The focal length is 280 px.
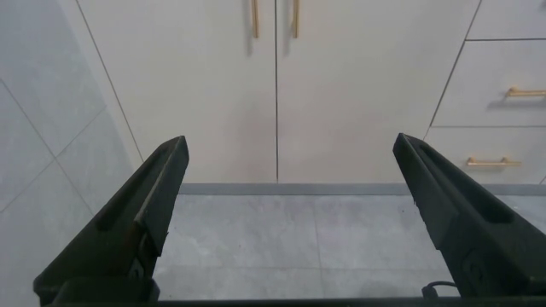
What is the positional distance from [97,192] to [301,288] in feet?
1.990

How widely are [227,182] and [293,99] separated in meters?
0.376

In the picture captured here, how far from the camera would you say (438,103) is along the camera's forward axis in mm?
731

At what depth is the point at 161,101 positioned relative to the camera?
0.742 meters

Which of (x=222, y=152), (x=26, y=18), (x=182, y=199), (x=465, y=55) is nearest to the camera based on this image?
(x=26, y=18)

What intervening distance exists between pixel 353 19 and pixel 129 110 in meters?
0.611

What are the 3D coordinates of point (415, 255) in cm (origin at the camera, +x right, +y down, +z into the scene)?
(44.5, 30.8, 85.4)

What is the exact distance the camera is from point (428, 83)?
0.694m

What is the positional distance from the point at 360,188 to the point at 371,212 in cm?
9.5

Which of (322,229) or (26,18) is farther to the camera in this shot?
(322,229)

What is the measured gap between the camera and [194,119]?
0.779 meters

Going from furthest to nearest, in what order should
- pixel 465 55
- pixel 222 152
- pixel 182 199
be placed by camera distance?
pixel 182 199 → pixel 222 152 → pixel 465 55

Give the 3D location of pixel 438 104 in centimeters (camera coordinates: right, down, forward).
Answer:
(44.4, -13.6, 73.3)

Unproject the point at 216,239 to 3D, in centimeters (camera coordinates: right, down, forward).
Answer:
(-17.9, 27.2, 91.2)

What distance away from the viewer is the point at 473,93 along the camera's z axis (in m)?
0.713

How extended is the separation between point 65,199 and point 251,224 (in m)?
0.534

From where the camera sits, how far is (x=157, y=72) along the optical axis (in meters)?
0.691

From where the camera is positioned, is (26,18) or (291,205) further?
(291,205)

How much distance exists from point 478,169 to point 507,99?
0.826 ft

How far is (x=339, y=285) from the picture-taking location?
2.591ft

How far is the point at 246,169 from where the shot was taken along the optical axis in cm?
90.2

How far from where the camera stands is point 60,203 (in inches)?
23.64
